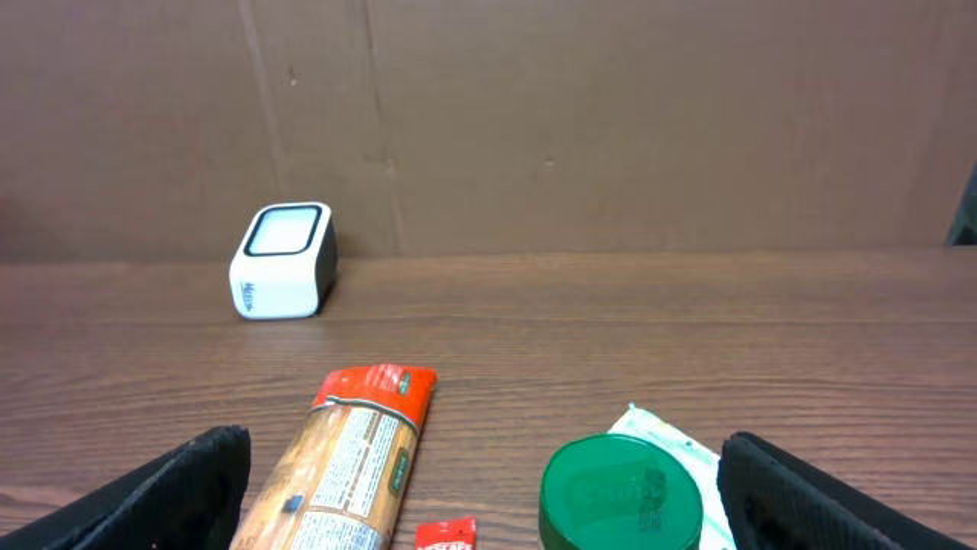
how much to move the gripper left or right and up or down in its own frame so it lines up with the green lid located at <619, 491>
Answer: To line the gripper up with the green lid located at <619, 491> in its own frame, it should move 2.1 in right and 3.6 in down.
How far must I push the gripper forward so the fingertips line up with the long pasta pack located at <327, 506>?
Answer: I'd say 4.5 in.
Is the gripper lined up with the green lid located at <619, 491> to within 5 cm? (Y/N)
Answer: N
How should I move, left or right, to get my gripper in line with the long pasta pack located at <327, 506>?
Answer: I'm going with left.
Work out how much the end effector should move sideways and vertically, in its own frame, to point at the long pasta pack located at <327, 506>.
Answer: Move the gripper 3.3 in left and 5.9 in down.
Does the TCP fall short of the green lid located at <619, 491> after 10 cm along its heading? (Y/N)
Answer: N
